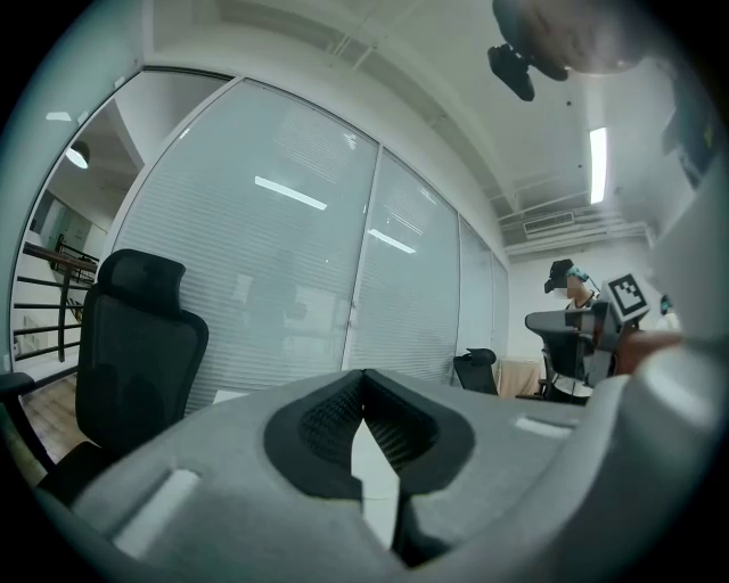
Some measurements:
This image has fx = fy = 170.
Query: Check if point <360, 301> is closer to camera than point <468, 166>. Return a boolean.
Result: true
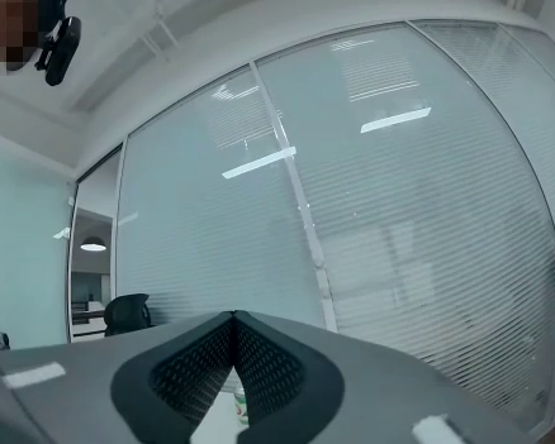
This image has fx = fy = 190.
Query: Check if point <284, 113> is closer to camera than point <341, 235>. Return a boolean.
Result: false
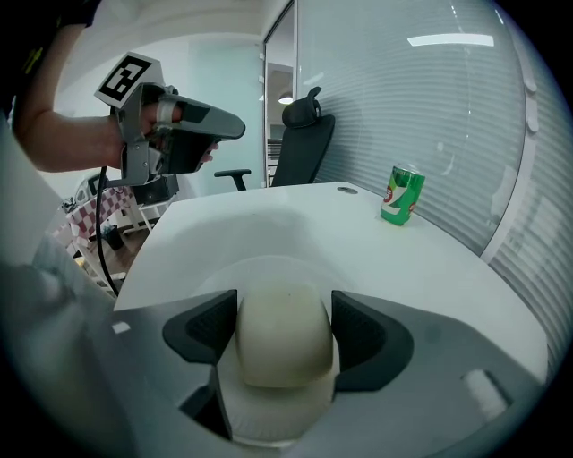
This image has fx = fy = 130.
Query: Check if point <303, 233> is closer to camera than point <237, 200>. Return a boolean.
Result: true
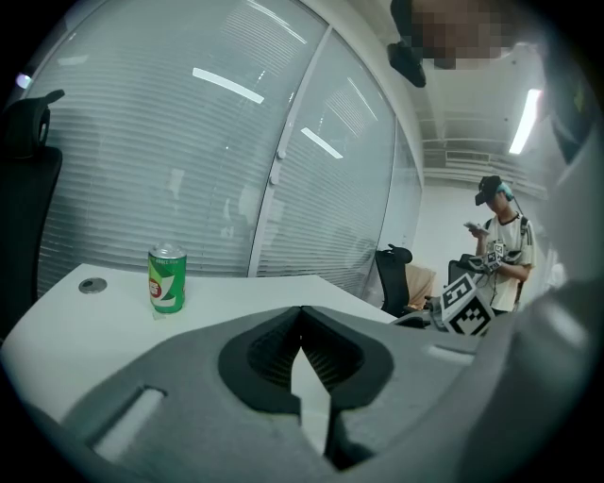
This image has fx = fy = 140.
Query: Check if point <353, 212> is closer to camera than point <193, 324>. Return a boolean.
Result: false
